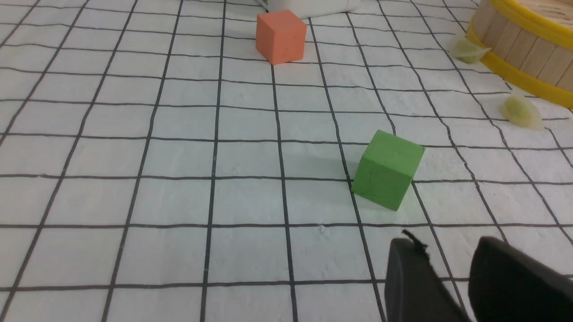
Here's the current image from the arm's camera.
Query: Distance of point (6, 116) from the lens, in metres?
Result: It's roughly 0.29 metres from the lens.
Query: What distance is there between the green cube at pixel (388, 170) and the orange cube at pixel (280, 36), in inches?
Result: Approximately 7 inches.
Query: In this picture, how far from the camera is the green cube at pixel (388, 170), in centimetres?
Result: The camera is 25 centimetres from the green cube at pixel (388, 170).
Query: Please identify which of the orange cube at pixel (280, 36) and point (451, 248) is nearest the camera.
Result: Point (451, 248) is nearer.
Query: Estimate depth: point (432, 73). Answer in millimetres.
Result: 414 millimetres from the camera.
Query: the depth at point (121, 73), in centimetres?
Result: The camera is 35 centimetres from point (121, 73).
